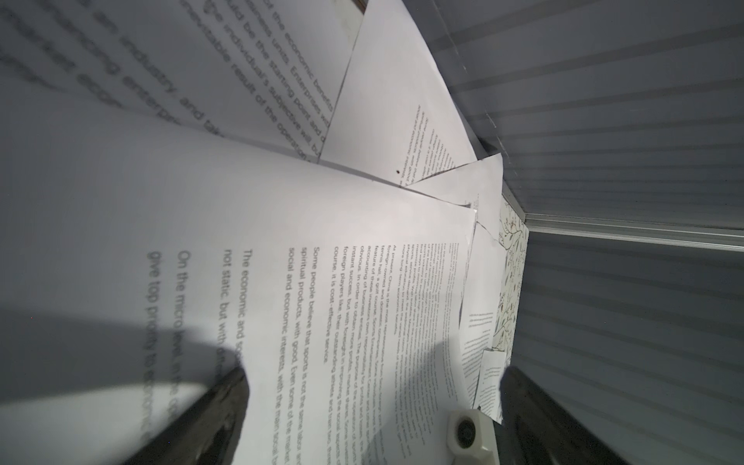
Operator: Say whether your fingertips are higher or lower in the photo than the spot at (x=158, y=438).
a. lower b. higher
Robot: b.
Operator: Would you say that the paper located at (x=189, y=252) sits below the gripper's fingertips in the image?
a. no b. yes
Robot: a.
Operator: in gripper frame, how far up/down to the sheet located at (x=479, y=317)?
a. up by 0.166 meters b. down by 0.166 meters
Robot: b.
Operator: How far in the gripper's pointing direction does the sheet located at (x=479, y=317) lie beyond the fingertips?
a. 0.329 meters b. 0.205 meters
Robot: b.
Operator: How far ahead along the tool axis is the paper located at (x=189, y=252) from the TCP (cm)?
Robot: 0.6 centimeters
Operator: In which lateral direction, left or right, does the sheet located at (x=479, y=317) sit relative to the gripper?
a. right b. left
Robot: a.
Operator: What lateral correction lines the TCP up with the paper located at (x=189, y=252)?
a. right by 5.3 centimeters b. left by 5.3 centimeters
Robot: b.
